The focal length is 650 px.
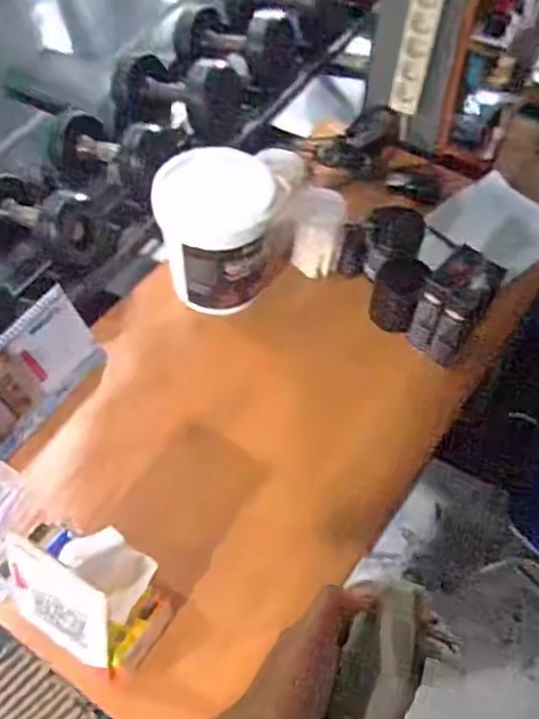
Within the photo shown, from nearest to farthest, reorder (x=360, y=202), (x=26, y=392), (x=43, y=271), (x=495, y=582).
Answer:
(x=26, y=392), (x=43, y=271), (x=360, y=202), (x=495, y=582)

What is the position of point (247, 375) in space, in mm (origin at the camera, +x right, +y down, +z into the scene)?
(-37, 30, 1142)

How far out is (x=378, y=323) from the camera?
3.987ft

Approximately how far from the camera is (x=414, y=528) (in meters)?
1.830

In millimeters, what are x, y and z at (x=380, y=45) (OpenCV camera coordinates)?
(257, -722, 1625)

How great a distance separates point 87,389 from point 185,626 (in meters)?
0.449

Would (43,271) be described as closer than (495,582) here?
Yes

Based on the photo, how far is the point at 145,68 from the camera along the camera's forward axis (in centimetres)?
147.1

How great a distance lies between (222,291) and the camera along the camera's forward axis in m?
1.175

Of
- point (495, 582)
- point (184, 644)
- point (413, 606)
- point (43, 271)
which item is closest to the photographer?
point (413, 606)

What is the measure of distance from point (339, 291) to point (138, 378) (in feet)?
1.386

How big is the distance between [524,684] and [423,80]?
1.441 metres

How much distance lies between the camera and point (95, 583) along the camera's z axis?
0.786m

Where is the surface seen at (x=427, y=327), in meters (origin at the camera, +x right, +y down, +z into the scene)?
(0.267, -0.051, 1.113)

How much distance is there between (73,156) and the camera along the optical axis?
1391mm

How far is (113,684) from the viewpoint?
0.800 metres

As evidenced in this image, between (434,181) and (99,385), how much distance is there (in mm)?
911

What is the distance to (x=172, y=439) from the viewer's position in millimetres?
1048

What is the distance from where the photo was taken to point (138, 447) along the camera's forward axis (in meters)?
1.041

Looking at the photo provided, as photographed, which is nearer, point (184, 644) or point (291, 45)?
point (184, 644)

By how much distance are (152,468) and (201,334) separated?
0.958ft

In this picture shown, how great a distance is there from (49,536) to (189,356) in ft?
1.342
